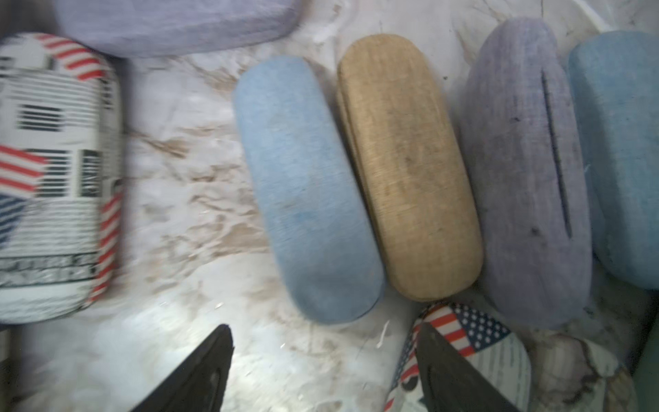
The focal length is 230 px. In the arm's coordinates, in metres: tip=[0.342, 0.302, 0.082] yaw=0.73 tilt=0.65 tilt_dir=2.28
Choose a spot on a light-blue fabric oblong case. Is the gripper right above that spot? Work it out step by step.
Light-blue fabric oblong case: pixel (323, 245)
Spot straight below the gripper: (325, 314)
Offset right in the picture ≈ -0.001 m
Offset up in the picture ≈ 0.035 m
Picture right, in the arm's axes = (cos(yaw), sin(yaw)) = (cos(0.73), sin(0.73)) = (0.745, 0.667)
Picture up, in the arm's axes = (-sin(yaw), cos(yaw)) = (-0.667, 0.745)
Move = offset right × picture right + offset up × picture up = -0.001 × (0.745, 0.667) + 0.035 × (-0.667, 0.745) = (-0.024, 0.025) m
New position = tip + move = (0.342, 0.302) + (-0.024, 0.025) = (0.318, 0.327) m
Length of the move = √((-0.024)² + 0.025²) = 0.035 m
Lined up (within 0.02 m)? 0.035 ≥ 0.02, so no
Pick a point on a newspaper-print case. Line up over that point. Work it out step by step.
Newspaper-print case: pixel (60, 110)
Spot straight below the gripper: (325, 314)
Offset right in the picture ≈ -0.159 m
Offset up in the picture ≈ 0.107 m
Picture right, in the arm's axes = (cos(yaw), sin(yaw)) = (cos(0.73), sin(0.73)) = (0.745, 0.667)
Picture up, in the arm's axes = (-sin(yaw), cos(yaw)) = (-0.667, 0.745)
Move = offset right × picture right + offset up × picture up = -0.159 × (0.745, 0.667) + 0.107 × (-0.667, 0.745) = (-0.190, -0.026) m
New position = tip + move = (0.342, 0.302) + (-0.190, -0.026) = (0.152, 0.276) m
Length of the move = √((-0.190)² + (-0.026)²) = 0.192 m
Lined up before moving (within 0.02 m)? 0.192 ≥ 0.02, so no
